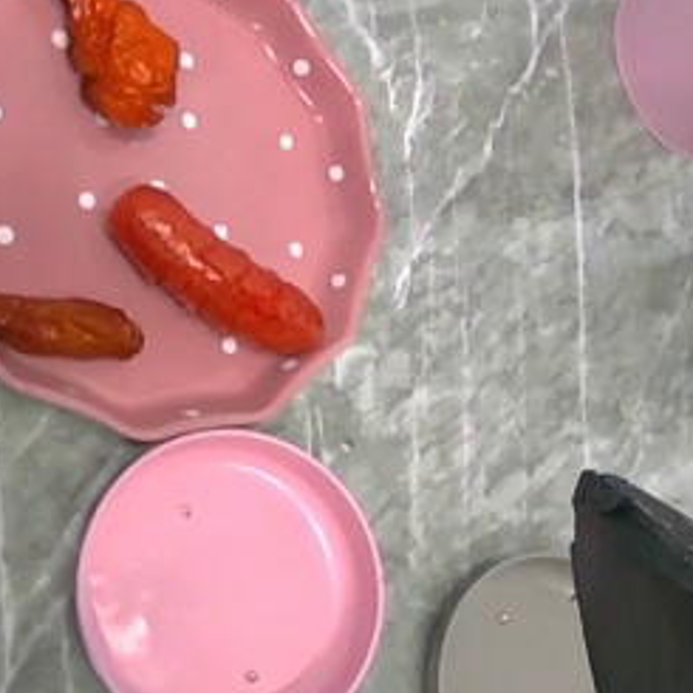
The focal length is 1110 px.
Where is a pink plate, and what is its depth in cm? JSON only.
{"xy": [12, 171], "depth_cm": 38.6}
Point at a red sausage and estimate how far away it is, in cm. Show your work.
Pixel: (207, 275)
Edge pixels: (117, 204), (312, 349)
Apparent span = √((312 − 117)² + (349 − 204)²) = 243 px
Real span ≈ 9.2 cm
Depth = focal length × real span / apparent span = 1110 × 9.2 / 243 = 42.0 cm
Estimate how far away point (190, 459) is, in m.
0.408
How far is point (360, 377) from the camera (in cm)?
46.5
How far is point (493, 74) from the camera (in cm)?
53.3
